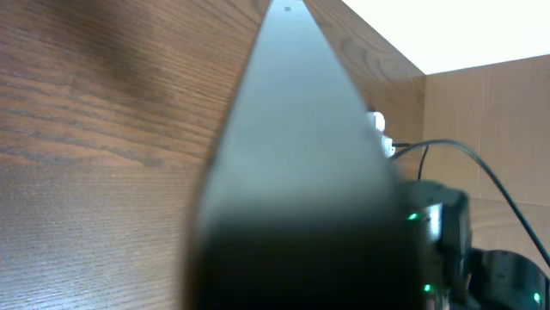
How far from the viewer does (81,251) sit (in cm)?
25.7

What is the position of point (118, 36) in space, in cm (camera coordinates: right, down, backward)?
(-15.7, -11.7, -27.3)

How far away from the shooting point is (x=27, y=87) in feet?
0.744

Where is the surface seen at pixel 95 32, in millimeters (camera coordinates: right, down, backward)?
(-170, -115, -260)

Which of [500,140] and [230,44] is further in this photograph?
[500,140]

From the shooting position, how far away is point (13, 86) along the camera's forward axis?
220 millimetres

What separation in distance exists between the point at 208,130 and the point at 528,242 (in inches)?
36.97

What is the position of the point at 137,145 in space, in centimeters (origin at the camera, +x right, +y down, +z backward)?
(-14.5, -1.1, -29.0)

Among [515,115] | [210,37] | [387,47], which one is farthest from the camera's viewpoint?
[515,115]

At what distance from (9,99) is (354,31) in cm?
59.3

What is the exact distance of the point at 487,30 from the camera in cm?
68.4

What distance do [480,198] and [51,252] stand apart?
1.032 m

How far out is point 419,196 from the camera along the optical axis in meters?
0.281

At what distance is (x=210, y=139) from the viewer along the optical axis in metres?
0.354

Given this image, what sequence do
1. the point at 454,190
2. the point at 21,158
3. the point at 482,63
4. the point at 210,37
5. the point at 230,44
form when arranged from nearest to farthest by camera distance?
the point at 21,158, the point at 454,190, the point at 210,37, the point at 230,44, the point at 482,63

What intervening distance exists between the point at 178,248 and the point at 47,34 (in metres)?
0.245

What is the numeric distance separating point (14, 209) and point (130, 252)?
105 millimetres

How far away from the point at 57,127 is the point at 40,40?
0.236 ft

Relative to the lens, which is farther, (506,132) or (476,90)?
(476,90)

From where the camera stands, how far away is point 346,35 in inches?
23.11

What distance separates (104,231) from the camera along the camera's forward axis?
27.1 cm

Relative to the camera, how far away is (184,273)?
0.335m

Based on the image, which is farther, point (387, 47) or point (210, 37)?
point (387, 47)
